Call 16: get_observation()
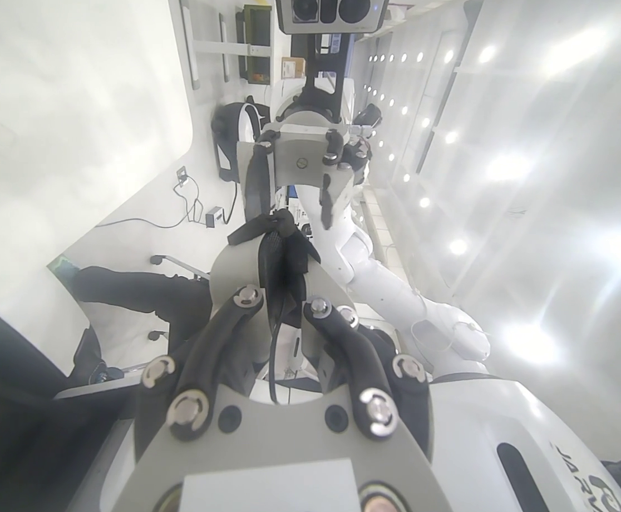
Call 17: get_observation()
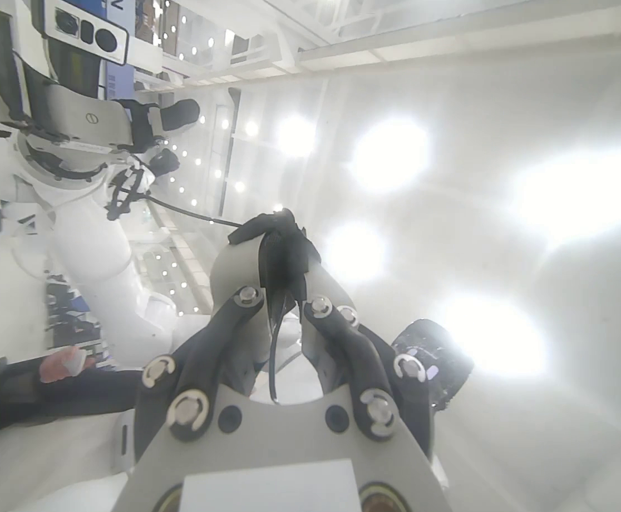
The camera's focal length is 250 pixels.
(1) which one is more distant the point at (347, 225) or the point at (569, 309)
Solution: The point at (347, 225).
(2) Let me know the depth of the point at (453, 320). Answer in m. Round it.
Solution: 3.2 m.
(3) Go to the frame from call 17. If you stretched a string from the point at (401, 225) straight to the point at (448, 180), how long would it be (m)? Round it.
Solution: 0.8 m.
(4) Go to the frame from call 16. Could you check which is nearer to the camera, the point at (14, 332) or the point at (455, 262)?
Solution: The point at (14, 332).
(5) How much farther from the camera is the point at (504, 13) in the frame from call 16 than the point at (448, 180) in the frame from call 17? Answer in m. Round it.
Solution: 0.7 m.
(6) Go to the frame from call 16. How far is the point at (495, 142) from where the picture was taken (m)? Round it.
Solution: 4.0 m.
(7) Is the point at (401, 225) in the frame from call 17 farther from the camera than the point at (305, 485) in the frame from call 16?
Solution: Yes.
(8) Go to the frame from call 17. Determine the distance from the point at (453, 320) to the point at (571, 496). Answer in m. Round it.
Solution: 1.8 m.
